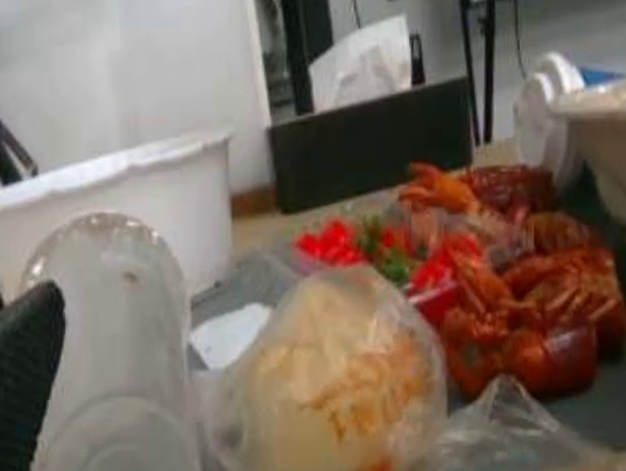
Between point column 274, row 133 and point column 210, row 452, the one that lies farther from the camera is point column 274, row 133.
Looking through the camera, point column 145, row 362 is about 24.2 centimeters away.
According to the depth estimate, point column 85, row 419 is 21.6 centimeters from the camera.
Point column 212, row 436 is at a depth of 24.0 centimeters.
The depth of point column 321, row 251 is 46.9 centimeters.
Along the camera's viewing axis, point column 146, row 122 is 80.4 centimeters out.
